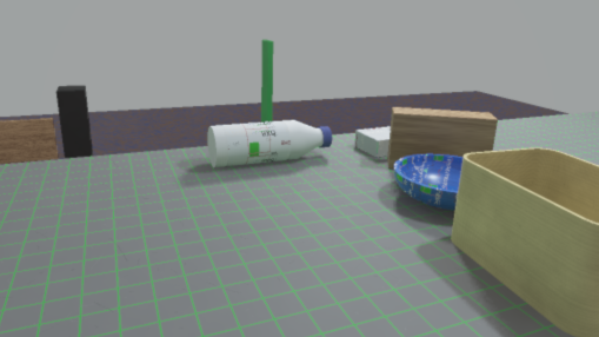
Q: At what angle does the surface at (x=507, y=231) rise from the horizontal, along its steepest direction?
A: around 90 degrees
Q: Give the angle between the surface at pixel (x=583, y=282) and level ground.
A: around 90 degrees
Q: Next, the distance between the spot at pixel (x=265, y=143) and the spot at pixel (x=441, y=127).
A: around 23 cm
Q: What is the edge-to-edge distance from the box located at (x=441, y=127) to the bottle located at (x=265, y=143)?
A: around 8 cm
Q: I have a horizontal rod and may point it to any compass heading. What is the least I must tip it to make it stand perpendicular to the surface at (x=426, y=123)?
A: around 0 degrees
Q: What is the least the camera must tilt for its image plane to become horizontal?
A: around 70 degrees
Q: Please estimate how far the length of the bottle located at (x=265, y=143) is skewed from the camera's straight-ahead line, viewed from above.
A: around 67 degrees
